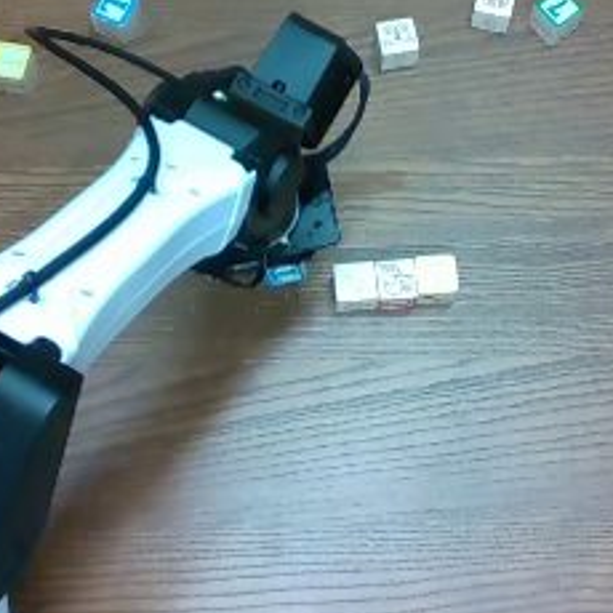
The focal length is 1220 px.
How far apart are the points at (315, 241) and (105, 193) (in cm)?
26.3
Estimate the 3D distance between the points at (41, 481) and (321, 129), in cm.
30.9
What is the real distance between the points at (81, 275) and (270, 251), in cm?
29.5
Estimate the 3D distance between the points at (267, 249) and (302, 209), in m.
0.038
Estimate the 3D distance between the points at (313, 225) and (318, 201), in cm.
1.6
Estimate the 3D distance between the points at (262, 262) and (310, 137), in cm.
11.9
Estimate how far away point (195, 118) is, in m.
0.611
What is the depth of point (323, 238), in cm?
79.3
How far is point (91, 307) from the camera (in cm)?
49.6
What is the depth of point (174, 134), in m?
0.597
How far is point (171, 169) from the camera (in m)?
0.575
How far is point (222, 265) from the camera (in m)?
0.794
